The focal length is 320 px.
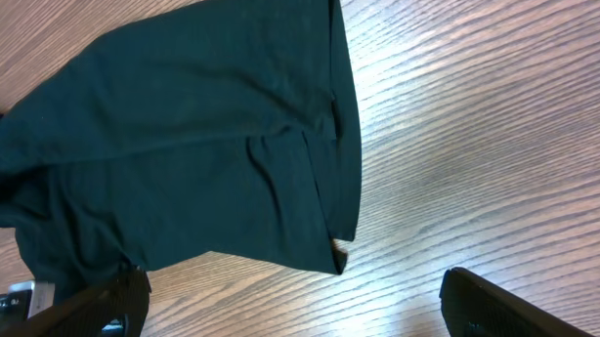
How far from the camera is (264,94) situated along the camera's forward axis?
0.32 meters

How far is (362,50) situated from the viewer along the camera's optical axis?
11.48 inches

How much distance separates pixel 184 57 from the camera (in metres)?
0.33

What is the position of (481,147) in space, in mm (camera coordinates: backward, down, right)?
(-280, -19, 159)

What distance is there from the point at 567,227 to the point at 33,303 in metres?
0.53

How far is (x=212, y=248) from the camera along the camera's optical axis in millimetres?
372

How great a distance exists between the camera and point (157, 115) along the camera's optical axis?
355 mm

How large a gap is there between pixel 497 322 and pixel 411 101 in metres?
0.24

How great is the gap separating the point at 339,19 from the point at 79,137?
336 millimetres

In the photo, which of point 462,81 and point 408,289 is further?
point 408,289

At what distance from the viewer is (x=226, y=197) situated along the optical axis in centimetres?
35.3

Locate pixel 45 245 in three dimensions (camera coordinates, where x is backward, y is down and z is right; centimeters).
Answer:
(-42.5, 10.6, -35.0)

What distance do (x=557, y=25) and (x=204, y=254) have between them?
40.6 centimetres

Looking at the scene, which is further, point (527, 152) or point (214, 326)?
point (214, 326)

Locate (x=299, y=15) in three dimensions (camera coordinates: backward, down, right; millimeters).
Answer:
(-296, -144, -1)

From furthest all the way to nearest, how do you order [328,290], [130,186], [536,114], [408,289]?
[130,186]
[328,290]
[408,289]
[536,114]

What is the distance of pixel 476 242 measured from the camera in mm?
296

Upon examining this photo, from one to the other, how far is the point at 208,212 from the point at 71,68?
0.774ft

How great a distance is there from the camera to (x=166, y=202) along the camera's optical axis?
37.5cm

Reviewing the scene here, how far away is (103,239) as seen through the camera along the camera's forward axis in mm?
408

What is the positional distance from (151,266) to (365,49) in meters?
0.36

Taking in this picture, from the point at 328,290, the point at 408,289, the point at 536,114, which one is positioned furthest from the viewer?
the point at 328,290
